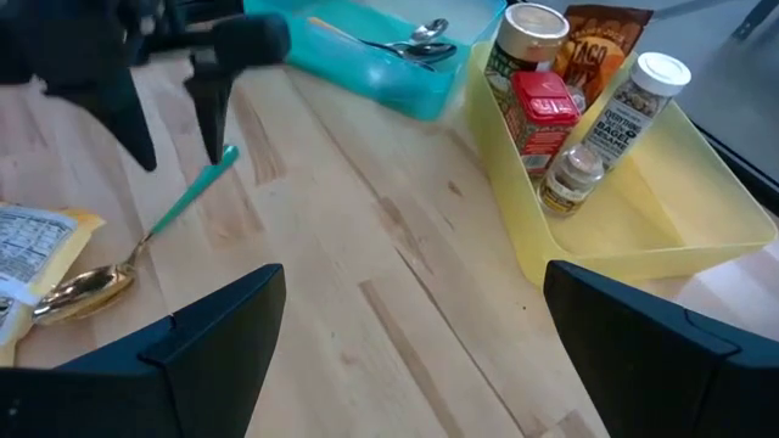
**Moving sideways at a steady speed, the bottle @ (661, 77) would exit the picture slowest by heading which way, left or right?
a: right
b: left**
b: left

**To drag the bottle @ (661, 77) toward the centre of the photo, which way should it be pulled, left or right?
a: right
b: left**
b: left

